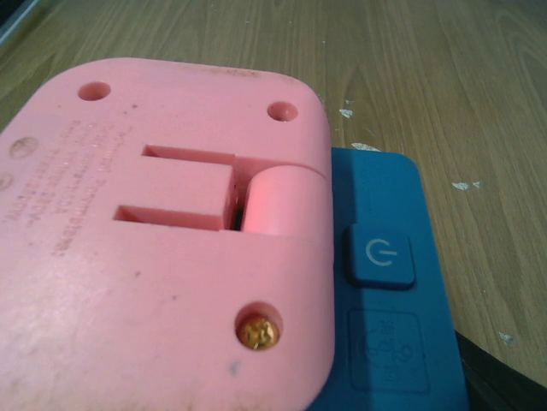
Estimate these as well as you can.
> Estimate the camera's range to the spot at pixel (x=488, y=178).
The camera's distance to the spot at pixel (x=488, y=178) comes out to 197mm.
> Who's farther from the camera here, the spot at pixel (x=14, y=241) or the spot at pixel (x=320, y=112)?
Comparing how far the spot at pixel (x=14, y=241) and the spot at pixel (x=320, y=112) are from the camera, the farther is the spot at pixel (x=320, y=112).
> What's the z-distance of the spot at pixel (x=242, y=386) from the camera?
From the viewpoint of this photo, the spot at pixel (x=242, y=386) is 36mm away.
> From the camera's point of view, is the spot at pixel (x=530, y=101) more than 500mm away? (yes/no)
no
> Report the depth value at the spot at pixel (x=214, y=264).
The camera sees the spot at pixel (x=214, y=264) at a depth of 44mm.
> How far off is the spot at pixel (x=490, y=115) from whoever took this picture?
The photo places the spot at pixel (x=490, y=115) at a depth of 228mm.
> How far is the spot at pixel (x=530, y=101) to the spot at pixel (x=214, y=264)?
As the crow flies, the spot at pixel (x=530, y=101) to the spot at pixel (x=214, y=264) is 285mm.
